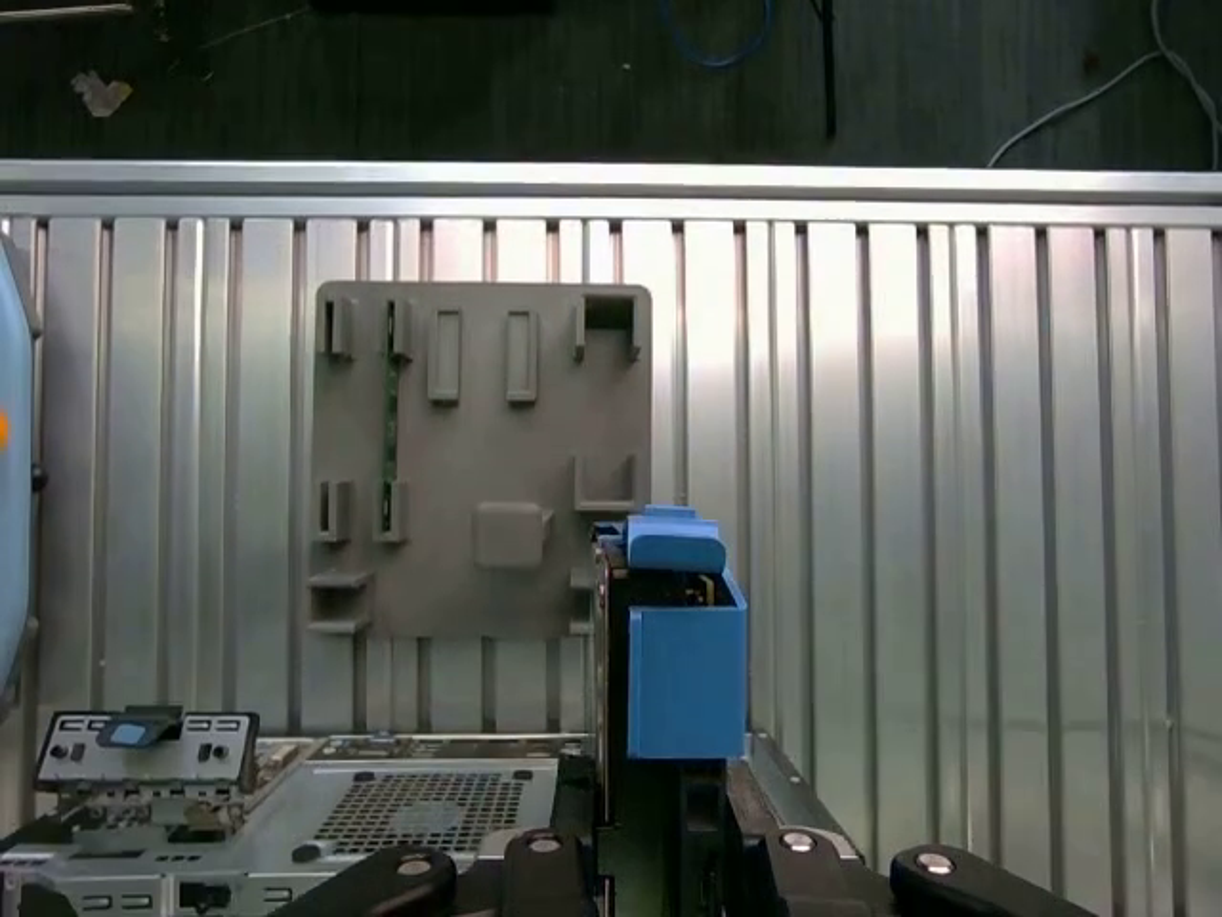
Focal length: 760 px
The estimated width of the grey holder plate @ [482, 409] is 0.20 metres.
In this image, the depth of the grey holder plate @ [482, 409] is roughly 0.46 metres.
